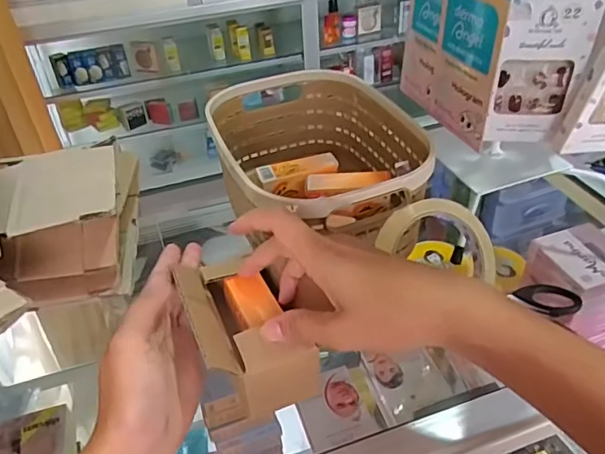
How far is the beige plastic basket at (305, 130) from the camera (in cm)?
47.4
